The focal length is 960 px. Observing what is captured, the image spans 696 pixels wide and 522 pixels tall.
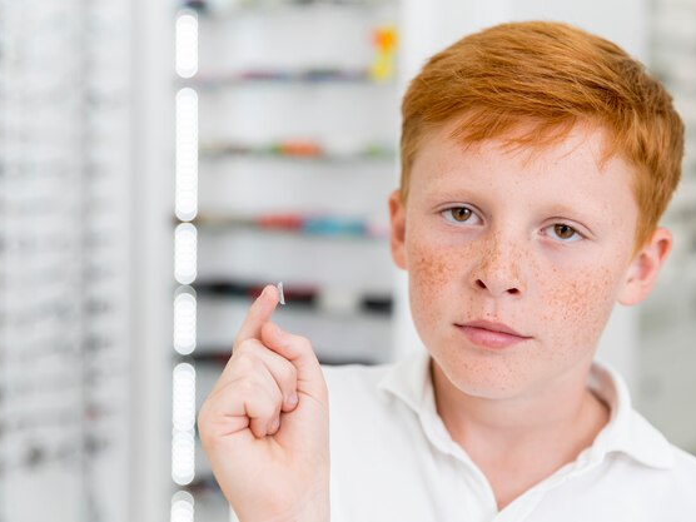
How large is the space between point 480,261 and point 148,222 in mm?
2387

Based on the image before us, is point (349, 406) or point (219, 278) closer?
point (349, 406)

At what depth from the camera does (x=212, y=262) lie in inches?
137

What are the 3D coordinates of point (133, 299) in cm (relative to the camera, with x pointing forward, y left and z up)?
(330, 74, -13)

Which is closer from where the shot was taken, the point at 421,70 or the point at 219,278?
the point at 421,70

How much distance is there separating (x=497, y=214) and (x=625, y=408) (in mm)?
354

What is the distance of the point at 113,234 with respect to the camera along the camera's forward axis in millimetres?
3209

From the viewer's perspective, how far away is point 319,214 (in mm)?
3277

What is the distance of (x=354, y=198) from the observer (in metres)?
3.24

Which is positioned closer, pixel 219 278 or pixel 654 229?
pixel 654 229

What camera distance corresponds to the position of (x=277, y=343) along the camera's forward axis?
3.21ft

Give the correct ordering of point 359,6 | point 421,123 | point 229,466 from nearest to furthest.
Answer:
1. point 229,466
2. point 421,123
3. point 359,6

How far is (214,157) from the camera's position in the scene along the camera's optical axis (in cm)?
342

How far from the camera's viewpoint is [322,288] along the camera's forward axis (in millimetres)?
3220

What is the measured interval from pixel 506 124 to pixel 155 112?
2.38 meters

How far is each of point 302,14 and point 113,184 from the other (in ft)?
2.82

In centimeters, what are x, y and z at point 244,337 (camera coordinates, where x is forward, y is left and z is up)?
(99, 11, -8)

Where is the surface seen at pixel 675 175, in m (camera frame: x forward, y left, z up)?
(1.23, -0.42, 0.11)

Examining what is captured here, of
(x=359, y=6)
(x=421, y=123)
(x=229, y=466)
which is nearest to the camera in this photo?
(x=229, y=466)

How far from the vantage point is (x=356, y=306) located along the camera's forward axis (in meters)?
3.07

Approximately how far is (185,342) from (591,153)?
2.49 meters

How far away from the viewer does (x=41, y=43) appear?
9.49 ft

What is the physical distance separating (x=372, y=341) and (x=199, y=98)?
1060mm
